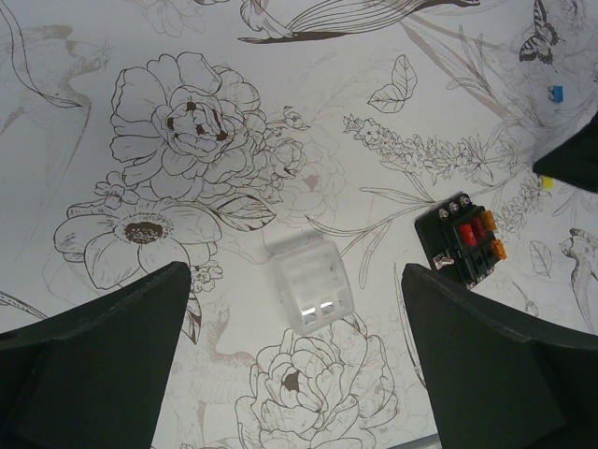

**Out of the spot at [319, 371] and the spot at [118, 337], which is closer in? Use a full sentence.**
In the depth comparison of the spot at [319, 371] and the spot at [118, 337], the closer one is the spot at [118, 337].

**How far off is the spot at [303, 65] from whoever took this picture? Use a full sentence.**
The spot at [303, 65] appears at a camera distance of 11.4 inches.

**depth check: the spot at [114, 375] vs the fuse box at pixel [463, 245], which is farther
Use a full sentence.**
Checking the spot at [114, 375] against the fuse box at pixel [463, 245], the farther from the camera turns out to be the fuse box at pixel [463, 245].

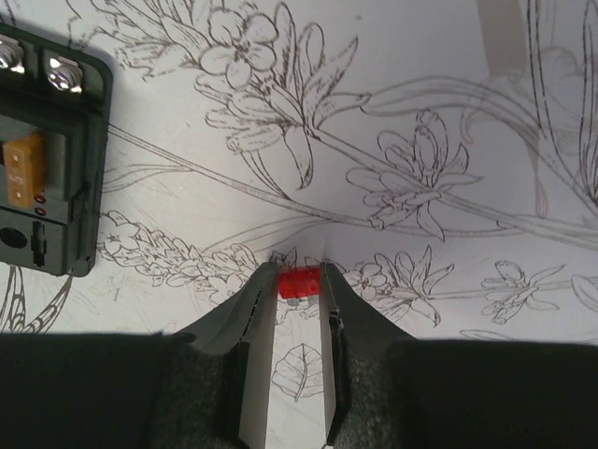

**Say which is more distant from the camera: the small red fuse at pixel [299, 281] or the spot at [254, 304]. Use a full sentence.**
Given the small red fuse at pixel [299, 281] and the spot at [254, 304], the farther one from the lens is the small red fuse at pixel [299, 281].

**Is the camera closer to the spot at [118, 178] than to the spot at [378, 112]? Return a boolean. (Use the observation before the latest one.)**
true

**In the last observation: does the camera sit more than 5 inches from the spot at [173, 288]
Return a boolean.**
true

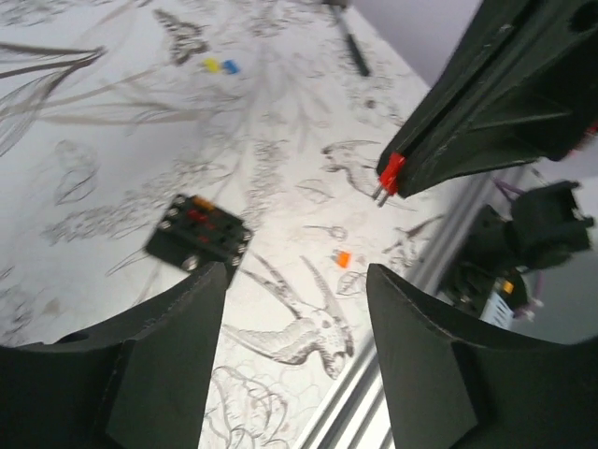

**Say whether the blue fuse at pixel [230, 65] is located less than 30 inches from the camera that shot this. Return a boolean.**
true

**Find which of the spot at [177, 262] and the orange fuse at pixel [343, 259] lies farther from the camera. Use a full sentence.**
Comparing the orange fuse at pixel [343, 259] and the spot at [177, 262], the more distant object is the orange fuse at pixel [343, 259].

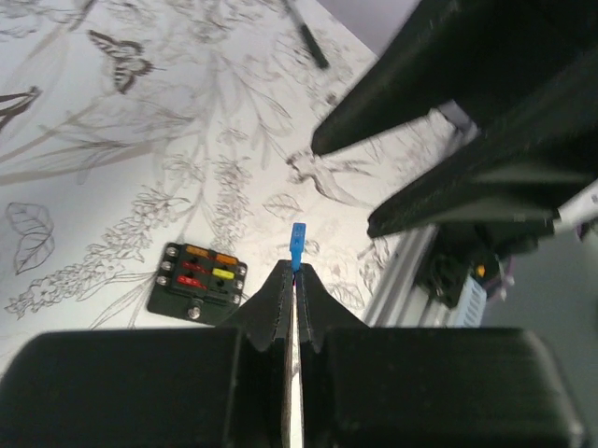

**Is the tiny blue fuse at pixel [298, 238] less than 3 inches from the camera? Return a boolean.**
false

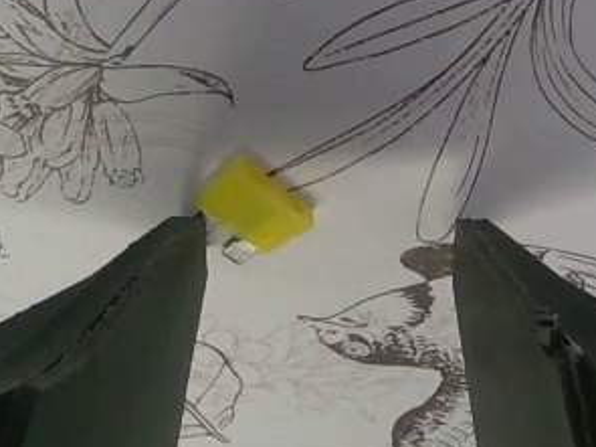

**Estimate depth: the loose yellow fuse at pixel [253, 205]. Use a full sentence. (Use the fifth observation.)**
Relative to the camera, the loose yellow fuse at pixel [253, 205] sits at a depth of 5.8 inches.

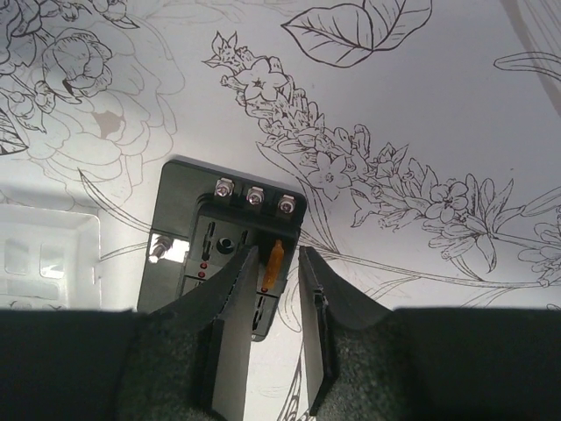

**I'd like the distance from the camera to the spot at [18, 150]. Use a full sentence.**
The distance from the camera to the spot at [18, 150] is 6.3 inches.

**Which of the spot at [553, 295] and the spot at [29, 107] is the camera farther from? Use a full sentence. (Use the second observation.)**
Seen from the camera, of the spot at [553, 295] and the spot at [29, 107] the further one is the spot at [553, 295].

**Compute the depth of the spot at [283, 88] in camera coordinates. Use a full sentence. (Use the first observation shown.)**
The spot at [283, 88] lies at roughly 11.1 inches from the camera.

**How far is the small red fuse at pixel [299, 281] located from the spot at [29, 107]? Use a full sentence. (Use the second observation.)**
The estimated distance from the spot at [29, 107] to the small red fuse at pixel [299, 281] is 4.1 inches.

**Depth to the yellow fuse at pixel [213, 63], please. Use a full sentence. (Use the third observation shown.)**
Relative to the camera, the yellow fuse at pixel [213, 63] sits at a depth of 18.0 inches.

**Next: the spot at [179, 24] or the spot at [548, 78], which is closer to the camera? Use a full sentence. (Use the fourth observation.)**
For the spot at [179, 24] versus the spot at [548, 78], closer to the camera is the spot at [548, 78].

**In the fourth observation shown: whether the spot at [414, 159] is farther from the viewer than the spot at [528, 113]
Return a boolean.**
true

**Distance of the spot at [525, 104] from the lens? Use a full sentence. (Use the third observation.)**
Looking through the camera, the spot at [525, 104] is about 5.9 inches away.

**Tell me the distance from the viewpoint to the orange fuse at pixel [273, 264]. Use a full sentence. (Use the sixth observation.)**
The orange fuse at pixel [273, 264] has a depth from the camera of 6.2 inches.

